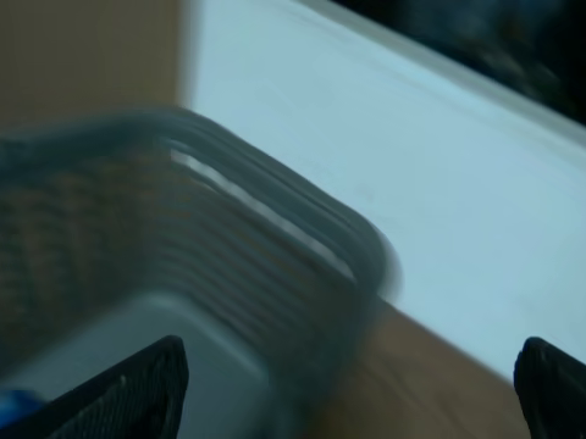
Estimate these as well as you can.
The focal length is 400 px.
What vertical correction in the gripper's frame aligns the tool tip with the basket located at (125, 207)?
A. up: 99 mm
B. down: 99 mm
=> B. down: 99 mm
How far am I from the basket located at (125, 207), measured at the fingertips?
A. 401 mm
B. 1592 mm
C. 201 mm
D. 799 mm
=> A. 401 mm
